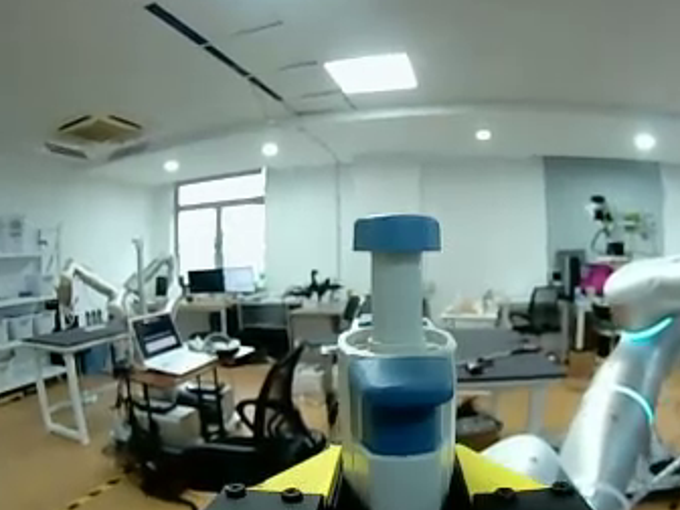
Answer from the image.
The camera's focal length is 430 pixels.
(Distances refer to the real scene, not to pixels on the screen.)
Estimate the distance that separates point (286, 213) and point (187, 189). A rough figure will do.

approx. 167 cm

Which is closer to where the photo was taken from, point (557, 341) or point (434, 262)?

point (557, 341)

how far away is point (330, 81) from the camera in this shot
A rough figure will do.

approx. 322 cm

Which lies at a shorter distance from the camera: point (379, 47) or point (286, 213)?

point (379, 47)

how about point (187, 189), is it farther than 1000 cm from the camera
(yes/no)

no

What's the camera depth reading for point (158, 79)? A rough figure will do.

approx. 286 cm

